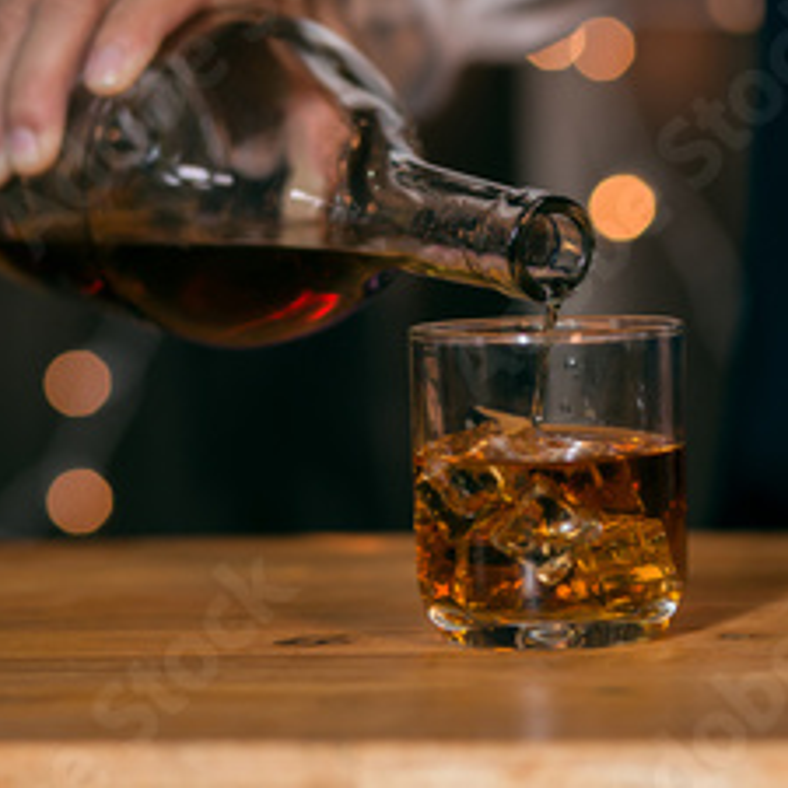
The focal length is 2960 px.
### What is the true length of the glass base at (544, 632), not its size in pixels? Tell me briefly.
68 millimetres, roughly.

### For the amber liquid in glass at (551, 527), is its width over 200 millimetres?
No.

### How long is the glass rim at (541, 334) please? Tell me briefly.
Roughly 82 millimetres.

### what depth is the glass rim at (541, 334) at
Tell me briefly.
Approximately 887 millimetres.

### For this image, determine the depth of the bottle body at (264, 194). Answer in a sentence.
It's 977 millimetres away.

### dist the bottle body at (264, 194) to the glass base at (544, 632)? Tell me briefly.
~191 millimetres

